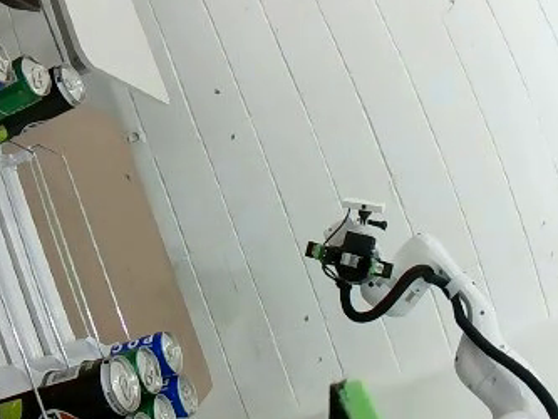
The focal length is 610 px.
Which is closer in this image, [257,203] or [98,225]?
[98,225]

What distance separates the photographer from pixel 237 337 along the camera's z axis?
2.166 m

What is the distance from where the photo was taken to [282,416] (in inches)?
84.51

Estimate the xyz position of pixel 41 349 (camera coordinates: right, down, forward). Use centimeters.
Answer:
(-26.6, 15.9, 63.7)

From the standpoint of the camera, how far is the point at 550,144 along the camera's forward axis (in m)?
2.004

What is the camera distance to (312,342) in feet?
6.956

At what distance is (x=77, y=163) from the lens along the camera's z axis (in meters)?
0.922

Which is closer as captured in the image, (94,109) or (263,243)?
(94,109)

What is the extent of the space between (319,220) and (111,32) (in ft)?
3.335

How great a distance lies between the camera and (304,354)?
2.125 m

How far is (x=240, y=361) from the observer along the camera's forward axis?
216.6 centimetres

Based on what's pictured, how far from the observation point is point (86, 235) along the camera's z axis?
2.831 feet

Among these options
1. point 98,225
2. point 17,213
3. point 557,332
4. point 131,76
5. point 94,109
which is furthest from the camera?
point 557,332

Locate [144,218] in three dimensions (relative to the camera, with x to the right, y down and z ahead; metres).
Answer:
(-0.252, 0.017, 1.128)

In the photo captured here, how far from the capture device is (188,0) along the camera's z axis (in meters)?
2.138

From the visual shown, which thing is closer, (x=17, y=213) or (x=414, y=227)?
(x=17, y=213)

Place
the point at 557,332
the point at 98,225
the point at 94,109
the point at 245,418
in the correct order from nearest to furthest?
the point at 98,225
the point at 94,109
the point at 557,332
the point at 245,418

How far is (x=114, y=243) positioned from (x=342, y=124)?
128.2cm

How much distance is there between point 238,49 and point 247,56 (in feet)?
0.130

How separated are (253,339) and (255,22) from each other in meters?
1.135

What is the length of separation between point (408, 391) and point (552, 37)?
135.5cm

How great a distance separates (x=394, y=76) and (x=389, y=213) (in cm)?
47.4

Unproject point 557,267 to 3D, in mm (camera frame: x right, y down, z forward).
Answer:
(988, 196, 1995)
